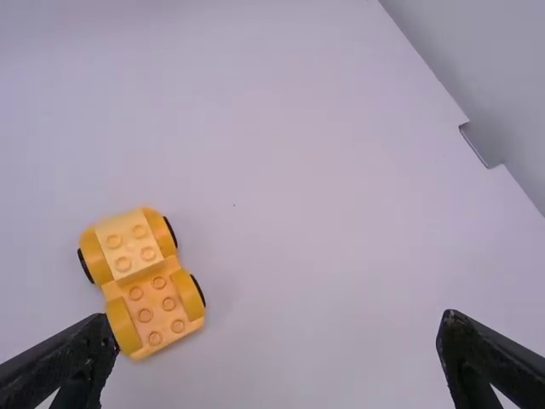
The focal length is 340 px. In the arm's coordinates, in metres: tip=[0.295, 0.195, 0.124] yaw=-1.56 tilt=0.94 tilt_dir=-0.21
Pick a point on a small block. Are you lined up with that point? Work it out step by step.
Small block: at (176, 327)
Going straight down, the gripper lands at: (212, 355)
Offset right in the image ≈ -0.027 m
Offset up in the image ≈ 0.015 m
Image right, in the arm's axes = (cos(yaw), sin(yaw)) = (cos(-1.56), sin(-1.56)) = (0.011, -1.000)
Image up, in the arm's axes = (-sin(yaw), cos(yaw)) = (1.000, 0.011)
Move = offset right × image right + offset up × image up = -0.027 × (0.011, -1.000) + 0.015 × (1.000, 0.011) = (0.015, 0.027) m
Goal = tip + move = (0.295, 0.195) + (0.015, 0.027) = (0.310, 0.222) m
Distance to move = √(0.015² + 0.027²) = 0.031 m
Lined up (within 0.02 m)? 0.031 ≥ 0.02, so no
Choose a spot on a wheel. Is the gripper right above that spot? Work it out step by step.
Wheel: at (80, 256)
Going straight down, the gripper lands at: (212, 355)
Offset right in the image ≈ -0.092 m
Offset up in the image ≈ 0.057 m
Image right, in the arm's axes = (cos(yaw), sin(yaw)) = (cos(-1.56), sin(-1.56)) = (0.011, -1.000)
Image up, in the arm's axes = (-sin(yaw), cos(yaw)) = (1.000, 0.011)
Move = offset right × image right + offset up × image up = -0.092 × (0.011, -1.000) + 0.057 × (1.000, 0.011) = (0.056, 0.093) m
Goal = tip + move = (0.295, 0.195) + (0.056, 0.093) = (0.351, 0.288) m
Distance to move = √(0.056² + 0.093²) = 0.109 m
Lined up (within 0.02 m)? 0.109 ≥ 0.02, so no
